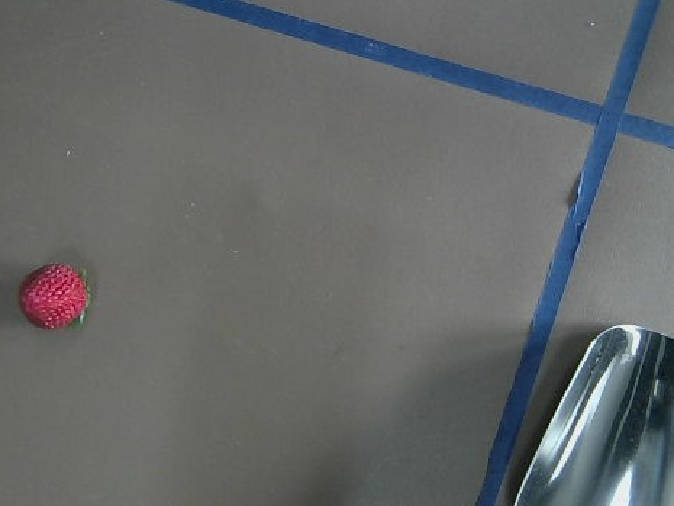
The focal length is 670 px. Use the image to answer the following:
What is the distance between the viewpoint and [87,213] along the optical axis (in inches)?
13.78

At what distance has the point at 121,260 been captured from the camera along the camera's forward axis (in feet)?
1.14

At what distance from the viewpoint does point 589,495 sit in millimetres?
305

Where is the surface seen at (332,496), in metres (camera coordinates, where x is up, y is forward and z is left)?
(-0.123, 0.339, 0.002)

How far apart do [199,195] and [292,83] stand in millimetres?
74

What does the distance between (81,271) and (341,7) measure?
0.620 feet

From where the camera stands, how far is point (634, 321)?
1.056 ft

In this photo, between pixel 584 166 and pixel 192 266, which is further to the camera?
pixel 192 266

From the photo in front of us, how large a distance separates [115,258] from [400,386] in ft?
0.53

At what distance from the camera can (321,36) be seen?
33.5cm

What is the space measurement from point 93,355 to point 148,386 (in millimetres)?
33

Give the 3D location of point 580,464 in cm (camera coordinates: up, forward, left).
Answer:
(-9.7, 30.6, -11.2)

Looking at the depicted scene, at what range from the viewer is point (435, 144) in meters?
0.33

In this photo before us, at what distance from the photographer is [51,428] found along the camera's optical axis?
354mm

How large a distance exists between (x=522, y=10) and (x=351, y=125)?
3.94 inches

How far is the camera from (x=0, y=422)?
0.36m

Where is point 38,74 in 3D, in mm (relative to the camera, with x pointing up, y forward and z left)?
(92, 351, 155)

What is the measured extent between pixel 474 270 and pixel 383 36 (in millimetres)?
124

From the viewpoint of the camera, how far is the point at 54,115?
0.35 metres
